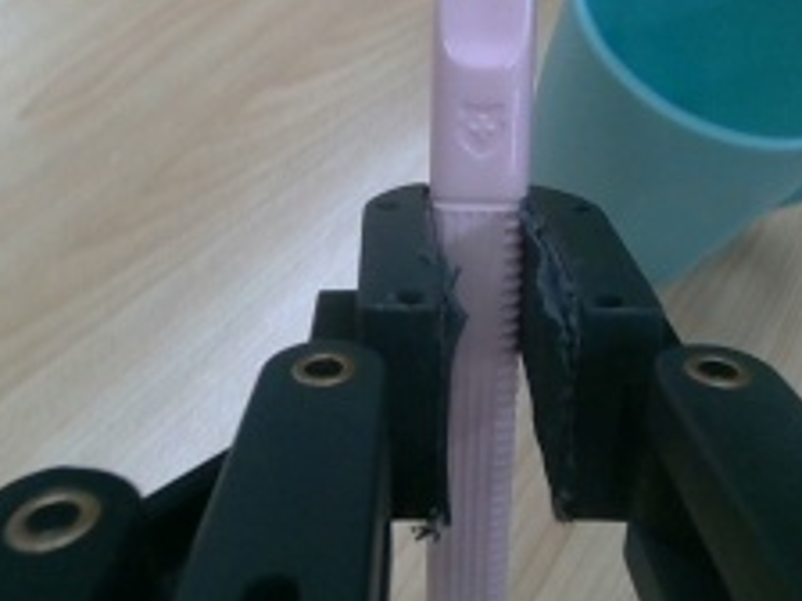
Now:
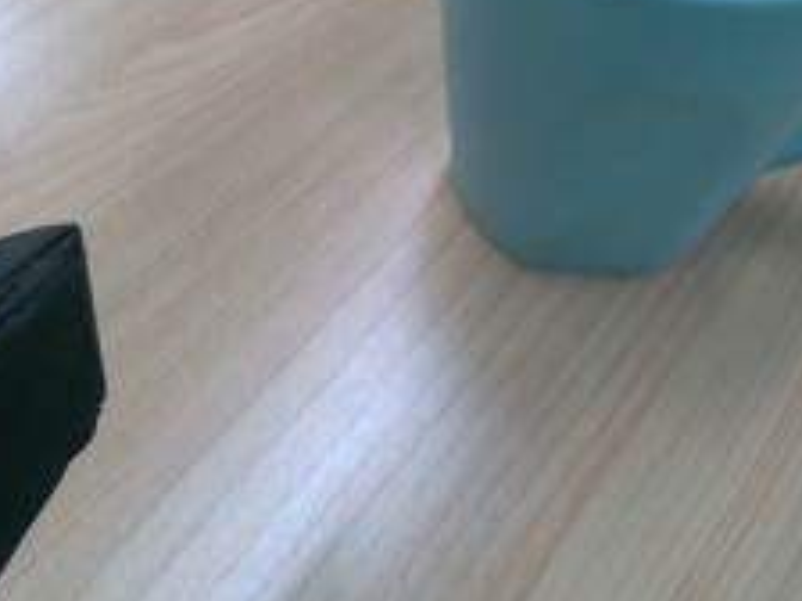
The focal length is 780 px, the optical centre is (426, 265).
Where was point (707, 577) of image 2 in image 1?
hidden
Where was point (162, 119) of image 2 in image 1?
[280, 150]
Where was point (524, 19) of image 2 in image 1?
[620, 138]
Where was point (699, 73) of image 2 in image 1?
[730, 182]
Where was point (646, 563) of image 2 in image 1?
hidden
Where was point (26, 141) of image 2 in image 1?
[172, 163]
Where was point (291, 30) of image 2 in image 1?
[376, 79]
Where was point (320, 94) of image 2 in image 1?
[404, 136]
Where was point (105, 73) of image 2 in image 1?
[229, 108]
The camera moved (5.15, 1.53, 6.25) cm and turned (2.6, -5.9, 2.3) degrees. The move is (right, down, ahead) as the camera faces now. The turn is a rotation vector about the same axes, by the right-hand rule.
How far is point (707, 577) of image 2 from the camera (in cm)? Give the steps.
Same point in image 1: hidden, so can't triangulate
Estimated depth ≈ 16.7 cm
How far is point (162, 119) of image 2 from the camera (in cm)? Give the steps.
Same point in image 1: (280, 150)
Lens distortion: small
Corrected for the turn = (280, 150) rotated by (-2.6, 5.9, -2.3) degrees = (359, 192)
Parallax in x = 359 − 162 = 197 px
Pixels from centre = 359 − 426 = -67 px
Depth = (focal length × move right − pixels from centre × move ahead) ÷ parallax = (780 × 5.15 − (-67) × 6.25) ÷ 197 = (4017 − (-418.75)) ÷ 197 = 4435.75 ÷ 197 = 22.5 cm
